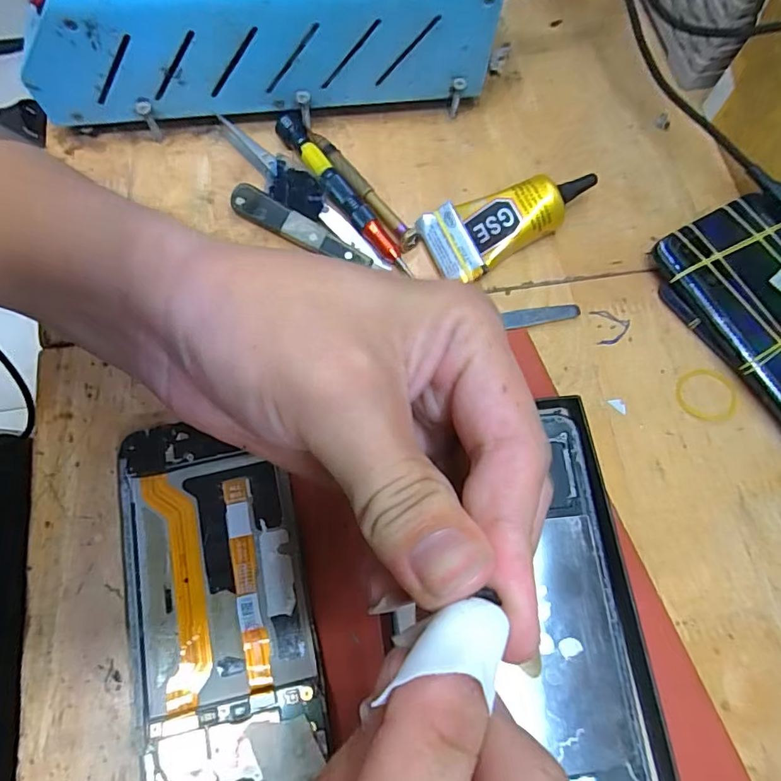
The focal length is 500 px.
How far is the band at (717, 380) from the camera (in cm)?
25.3
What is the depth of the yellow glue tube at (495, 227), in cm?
26.9
